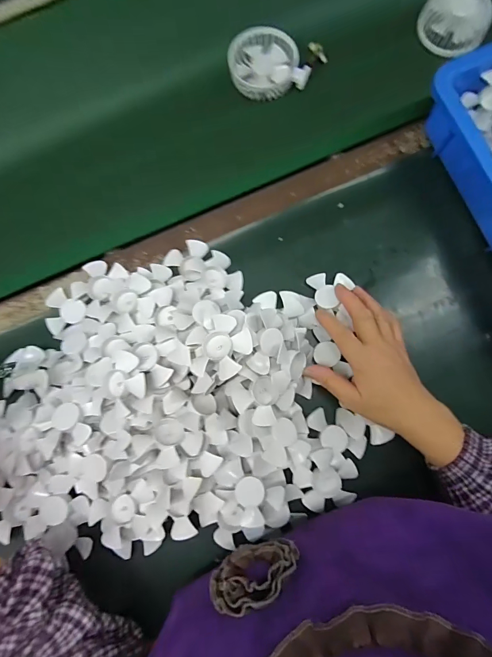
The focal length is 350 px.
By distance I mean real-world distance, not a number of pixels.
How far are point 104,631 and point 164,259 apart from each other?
0.390 meters

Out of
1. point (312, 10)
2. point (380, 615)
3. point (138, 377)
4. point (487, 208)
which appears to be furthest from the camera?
point (312, 10)

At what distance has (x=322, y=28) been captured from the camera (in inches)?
20.12

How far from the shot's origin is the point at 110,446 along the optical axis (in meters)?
0.380

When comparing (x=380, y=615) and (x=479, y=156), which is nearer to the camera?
(x=380, y=615)

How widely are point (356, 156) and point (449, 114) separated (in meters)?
0.112

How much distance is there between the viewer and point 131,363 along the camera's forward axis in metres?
0.380

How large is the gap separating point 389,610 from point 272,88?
22.42 inches

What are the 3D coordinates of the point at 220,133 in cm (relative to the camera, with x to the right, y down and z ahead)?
(-4.1, -32.1, 58.3)

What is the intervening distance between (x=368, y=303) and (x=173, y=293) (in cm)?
22.7

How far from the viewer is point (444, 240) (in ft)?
1.504

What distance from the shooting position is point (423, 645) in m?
0.195

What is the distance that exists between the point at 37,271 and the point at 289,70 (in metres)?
0.493

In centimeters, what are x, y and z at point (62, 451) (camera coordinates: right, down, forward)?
(-21.1, 14.2, 40.7)

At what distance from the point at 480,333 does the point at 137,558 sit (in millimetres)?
483

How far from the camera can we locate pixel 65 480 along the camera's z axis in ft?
1.308

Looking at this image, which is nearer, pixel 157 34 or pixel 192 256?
pixel 192 256

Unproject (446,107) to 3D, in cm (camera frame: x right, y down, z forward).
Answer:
(22.2, -24.4, 39.1)

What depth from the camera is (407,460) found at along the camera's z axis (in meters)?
0.393

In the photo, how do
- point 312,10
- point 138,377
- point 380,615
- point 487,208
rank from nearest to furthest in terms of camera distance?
point 380,615
point 138,377
point 487,208
point 312,10

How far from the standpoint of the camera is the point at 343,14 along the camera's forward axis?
1.707 ft

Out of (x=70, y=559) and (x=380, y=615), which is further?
(x=70, y=559)

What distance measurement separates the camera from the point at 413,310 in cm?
44.0
